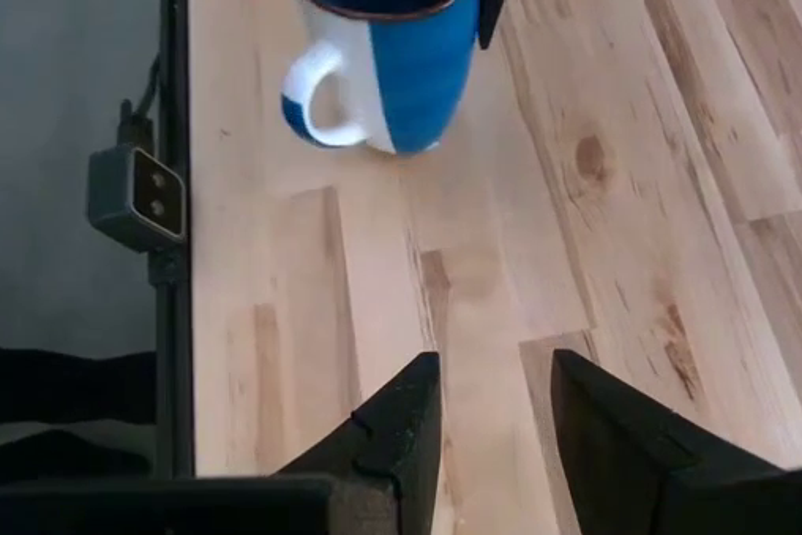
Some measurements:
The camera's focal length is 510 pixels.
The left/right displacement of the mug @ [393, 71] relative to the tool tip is 3.8 centimetres left.
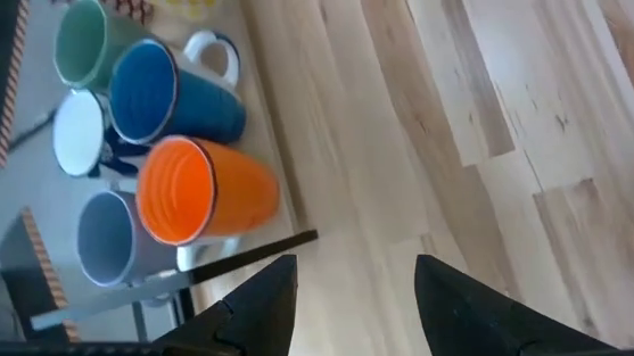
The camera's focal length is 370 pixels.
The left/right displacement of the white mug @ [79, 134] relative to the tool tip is 23.8 centimetres left.
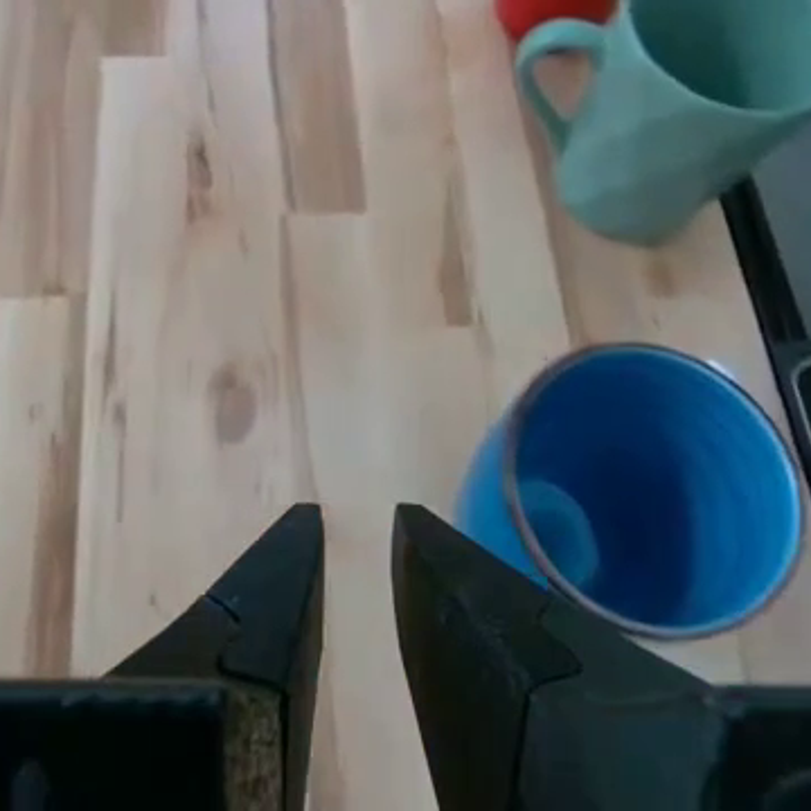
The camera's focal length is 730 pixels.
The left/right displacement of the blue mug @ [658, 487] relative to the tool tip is 11.9 centimetres right.
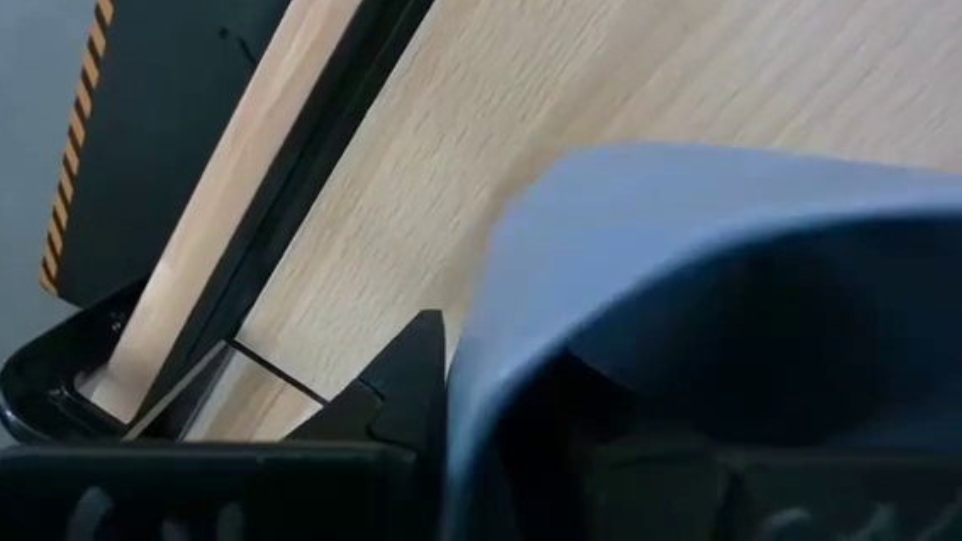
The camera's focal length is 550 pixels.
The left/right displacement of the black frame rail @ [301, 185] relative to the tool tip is 4.7 centimetres left.
